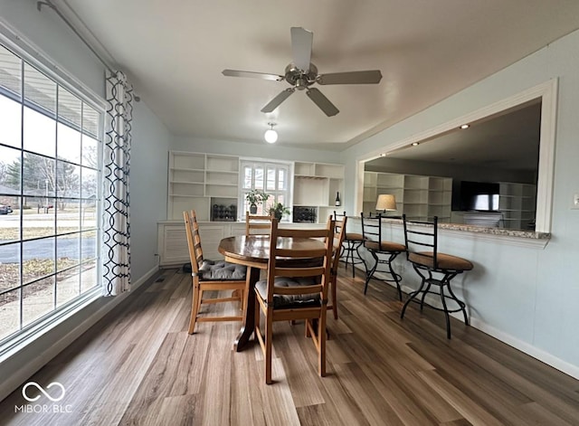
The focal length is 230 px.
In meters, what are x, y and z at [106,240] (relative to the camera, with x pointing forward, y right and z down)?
(2.22, -1.73, 0.26)

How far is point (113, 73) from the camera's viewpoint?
2236 mm

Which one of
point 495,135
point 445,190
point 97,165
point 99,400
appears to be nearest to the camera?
point 99,400

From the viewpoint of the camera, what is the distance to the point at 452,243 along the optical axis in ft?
8.50

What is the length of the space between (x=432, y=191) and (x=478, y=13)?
4.85 meters

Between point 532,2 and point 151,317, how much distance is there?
3.73 metres

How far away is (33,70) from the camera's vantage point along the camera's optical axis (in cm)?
151

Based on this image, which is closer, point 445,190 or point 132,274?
point 132,274

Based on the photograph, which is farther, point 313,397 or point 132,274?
point 132,274

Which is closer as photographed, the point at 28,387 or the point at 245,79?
the point at 28,387

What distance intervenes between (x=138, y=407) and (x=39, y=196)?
1501 mm

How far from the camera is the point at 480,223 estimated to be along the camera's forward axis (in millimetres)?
6121

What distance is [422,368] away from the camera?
1.66m

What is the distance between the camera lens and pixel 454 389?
4.87 ft

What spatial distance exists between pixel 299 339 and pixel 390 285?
1.97m

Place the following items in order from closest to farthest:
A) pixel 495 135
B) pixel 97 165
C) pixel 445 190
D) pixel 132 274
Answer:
1. pixel 97 165
2. pixel 132 274
3. pixel 495 135
4. pixel 445 190

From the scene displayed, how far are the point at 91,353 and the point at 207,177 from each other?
11.4ft

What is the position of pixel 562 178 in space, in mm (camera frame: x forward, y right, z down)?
(1730, 2011, -253)

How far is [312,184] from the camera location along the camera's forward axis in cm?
538

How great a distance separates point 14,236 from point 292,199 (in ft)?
13.1

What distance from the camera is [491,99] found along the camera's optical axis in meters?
2.20

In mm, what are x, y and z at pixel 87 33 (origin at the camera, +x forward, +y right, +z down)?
(1806, -1555, -1378)

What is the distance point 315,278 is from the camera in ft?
7.05
